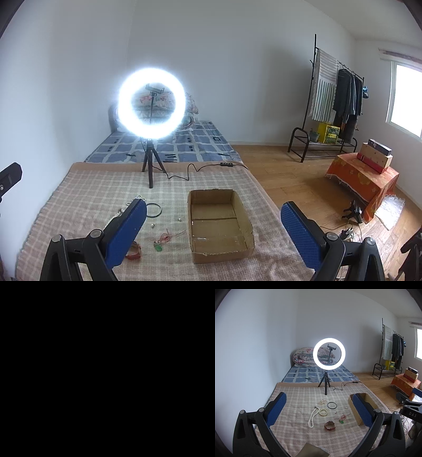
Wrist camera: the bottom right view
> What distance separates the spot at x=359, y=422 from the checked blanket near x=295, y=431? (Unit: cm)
Looks like 36.4cm.
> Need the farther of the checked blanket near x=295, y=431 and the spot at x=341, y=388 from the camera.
The more distant is the spot at x=341, y=388.
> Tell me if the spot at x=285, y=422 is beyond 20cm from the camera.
yes
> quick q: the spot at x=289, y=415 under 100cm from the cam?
yes
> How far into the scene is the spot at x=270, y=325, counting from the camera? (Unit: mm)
I'd estimate 511mm.
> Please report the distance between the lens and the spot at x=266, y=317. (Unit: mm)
That's 410mm.
